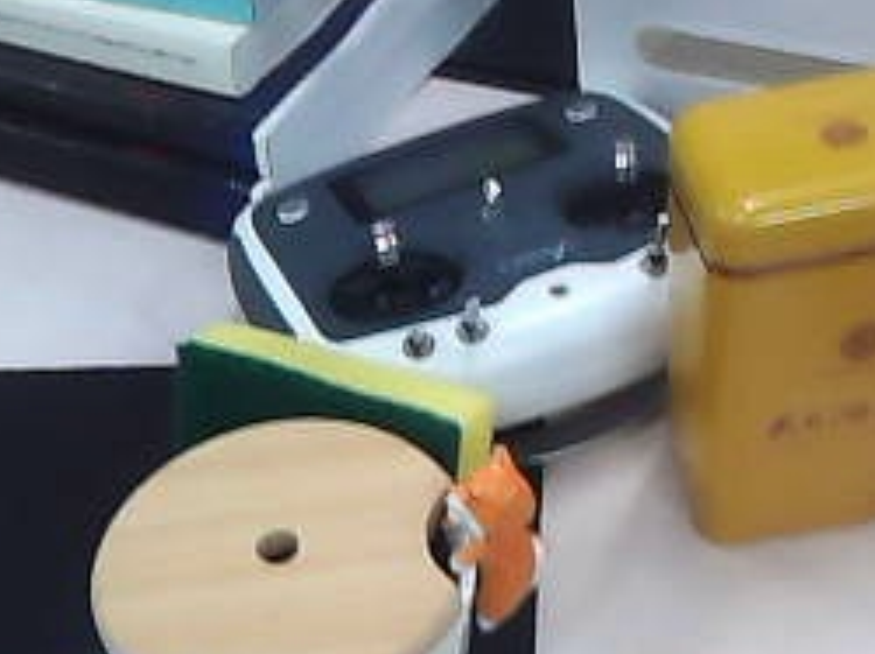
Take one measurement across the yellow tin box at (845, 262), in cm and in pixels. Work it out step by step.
Physical size ≈ 14.4 cm
Edge pixels: (845, 71), (845, 526)
Apparent size = 526 - 71 = 455 px
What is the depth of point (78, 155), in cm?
68.3
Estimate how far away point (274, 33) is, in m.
0.651
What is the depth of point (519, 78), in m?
0.713
